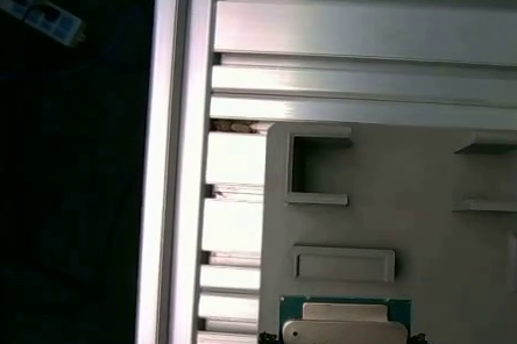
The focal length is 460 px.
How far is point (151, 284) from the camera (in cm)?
27.4
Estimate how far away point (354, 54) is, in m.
0.27
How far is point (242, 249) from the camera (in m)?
0.27
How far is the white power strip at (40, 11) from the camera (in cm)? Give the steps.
True size ~ 7.4 cm
Edge pixels: (32, 26), (47, 0)
Apparent size = sqrt((47 - 32)**2 + (26 - 0)**2) = 30 px
Depth = focal length * true size / apparent size = 460 * 7.4 / 30 = 113.5 cm
